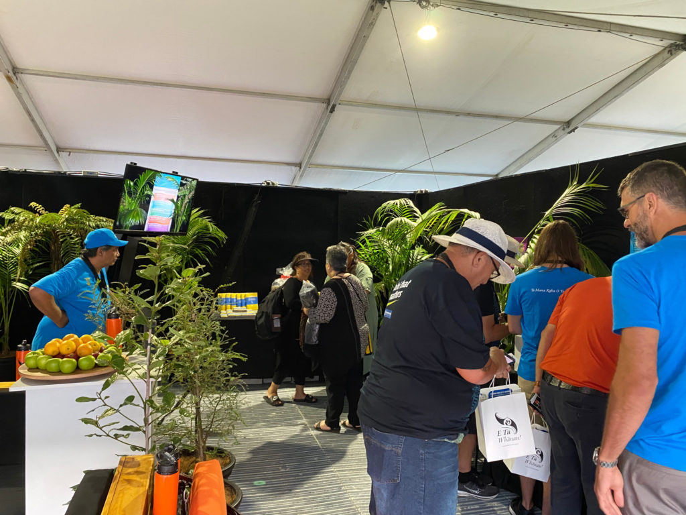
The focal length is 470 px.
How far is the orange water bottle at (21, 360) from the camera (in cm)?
301.8
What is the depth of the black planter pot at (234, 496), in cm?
283.4
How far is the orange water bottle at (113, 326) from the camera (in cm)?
265.2
